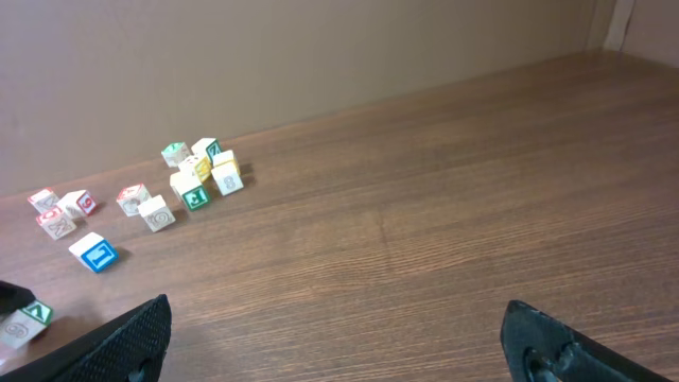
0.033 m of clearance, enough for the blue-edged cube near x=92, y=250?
No

